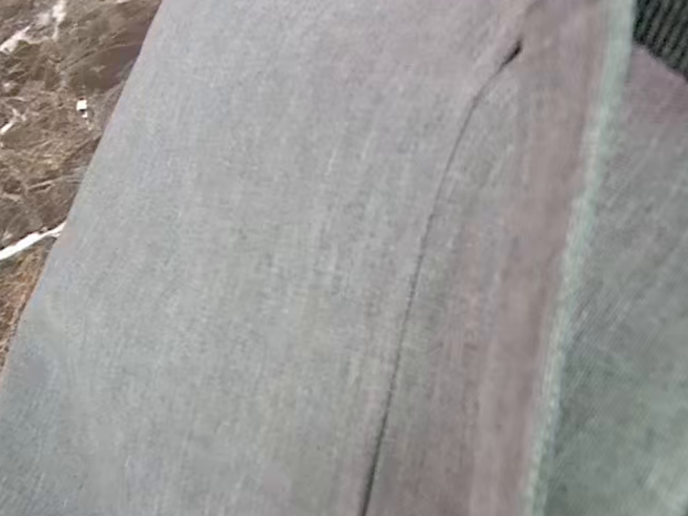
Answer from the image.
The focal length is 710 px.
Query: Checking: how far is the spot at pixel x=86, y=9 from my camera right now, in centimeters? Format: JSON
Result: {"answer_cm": 46.3}
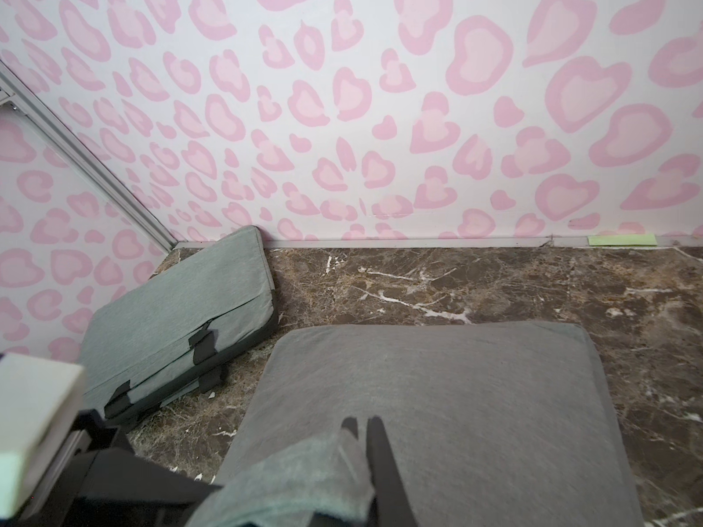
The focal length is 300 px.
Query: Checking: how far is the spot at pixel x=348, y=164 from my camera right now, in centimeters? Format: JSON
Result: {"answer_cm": 48.2}
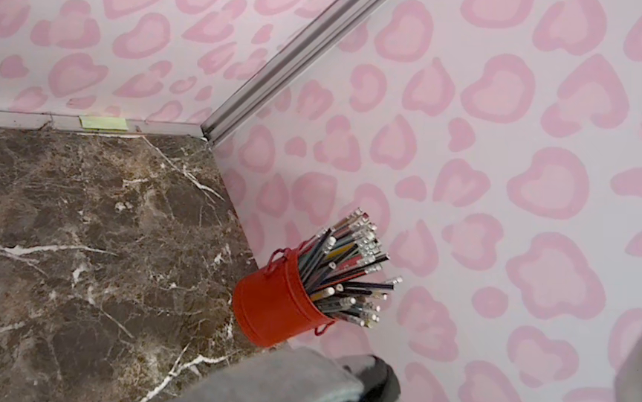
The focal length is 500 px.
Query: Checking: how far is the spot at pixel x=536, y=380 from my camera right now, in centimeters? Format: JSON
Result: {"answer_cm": 64.6}
